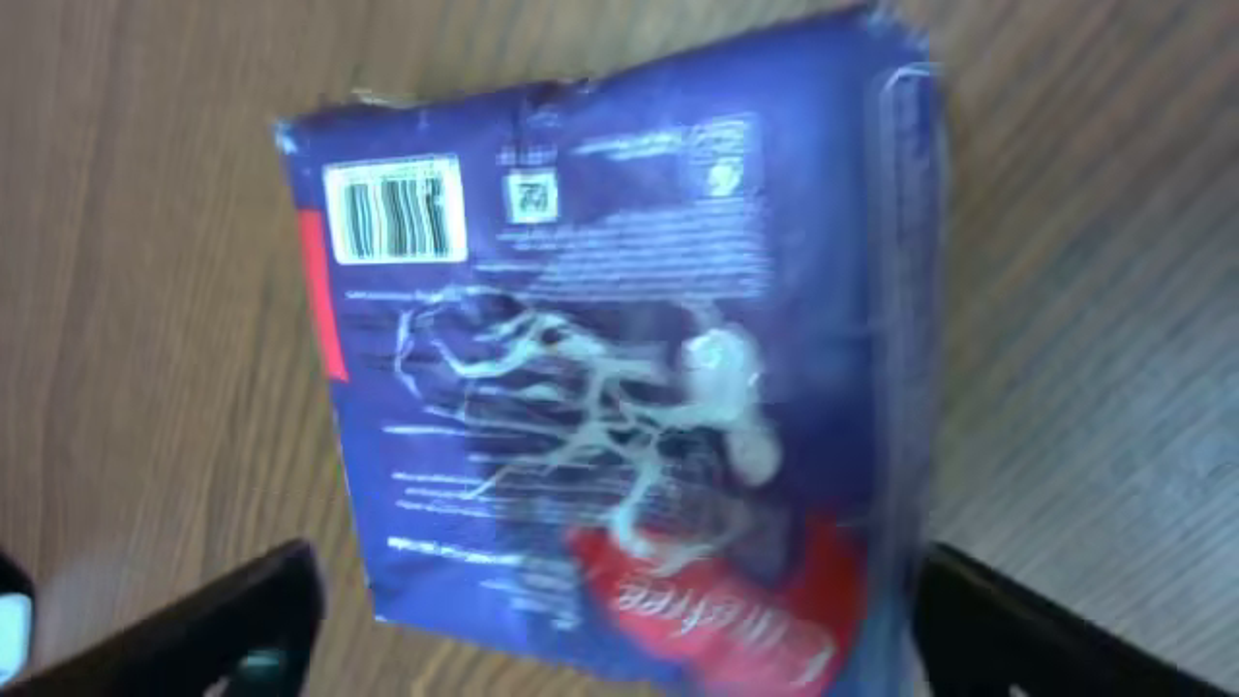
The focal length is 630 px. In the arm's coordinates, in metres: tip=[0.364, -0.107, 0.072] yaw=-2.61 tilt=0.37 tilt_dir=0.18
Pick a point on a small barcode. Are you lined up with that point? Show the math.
Small barcode: at (393, 196)
Spot straight below the gripper: (720, 391)
Error right in the picture ~ -0.068 m
Error up in the picture ~ 0.052 m
Picture right, in the arm's axes = (cos(yaw), sin(yaw)) = (cos(-2.61), sin(-2.61)) = (-0.862, -0.507)
Picture up, in the arm's axes = (-sin(yaw), cos(yaw)) = (0.507, -0.862)
Move = error right * picture right + error up * picture up = -0.068 * (-0.862, -0.507) + 0.052 * (0.507, -0.862) = (0.085, -0.010) m
Target = tip + move = (0.364, -0.107) + (0.085, -0.010) = (0.449, -0.117) m
Length of the move = sqrt(0.085**2 + (-0.010)**2) = 0.086 m
Lined up (within 0.02 m)? 0.086 >= 0.02, so no
